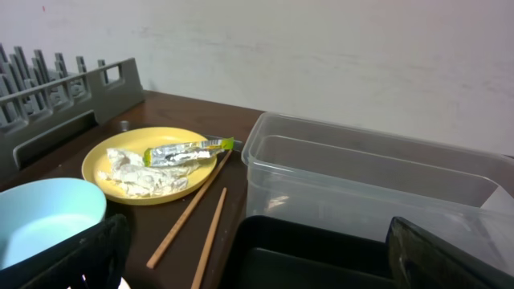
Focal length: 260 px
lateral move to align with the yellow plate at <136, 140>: left: 19.8 centimeters
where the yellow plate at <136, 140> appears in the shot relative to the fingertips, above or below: above
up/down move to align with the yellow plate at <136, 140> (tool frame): down: 10.3 centimeters
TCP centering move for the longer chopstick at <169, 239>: left: 9.4 centimeters / down: 14.2 centimeters
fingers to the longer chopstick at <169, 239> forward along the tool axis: 14.1 centimeters
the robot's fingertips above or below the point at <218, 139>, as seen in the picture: below
